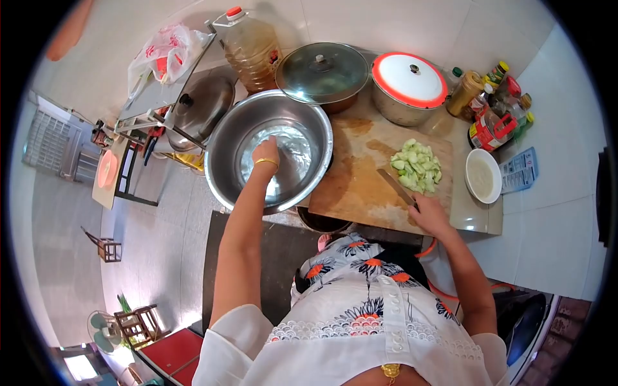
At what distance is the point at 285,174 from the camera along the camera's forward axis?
0.569 m

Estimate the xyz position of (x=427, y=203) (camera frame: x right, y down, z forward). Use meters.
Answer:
(0.243, 0.015, 0.362)

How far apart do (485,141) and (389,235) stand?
0.846 metres

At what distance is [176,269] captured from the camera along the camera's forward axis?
1.278 m

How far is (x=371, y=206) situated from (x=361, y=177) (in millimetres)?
81

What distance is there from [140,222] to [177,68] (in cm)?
171.0

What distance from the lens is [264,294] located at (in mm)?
1268

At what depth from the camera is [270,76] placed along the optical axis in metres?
0.513

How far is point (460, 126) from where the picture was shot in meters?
0.511

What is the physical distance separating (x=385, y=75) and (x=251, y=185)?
0.428 m

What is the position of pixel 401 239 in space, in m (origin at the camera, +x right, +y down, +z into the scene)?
(0.576, 0.272, 1.147)

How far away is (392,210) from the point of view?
479 millimetres

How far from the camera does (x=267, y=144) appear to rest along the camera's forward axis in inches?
18.96

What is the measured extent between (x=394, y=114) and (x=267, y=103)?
1.170ft

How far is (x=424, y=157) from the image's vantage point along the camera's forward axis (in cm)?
46.6

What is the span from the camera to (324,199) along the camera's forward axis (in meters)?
0.505

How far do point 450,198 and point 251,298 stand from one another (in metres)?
0.545

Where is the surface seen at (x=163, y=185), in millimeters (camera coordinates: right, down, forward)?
(-1354, -102, 1444)
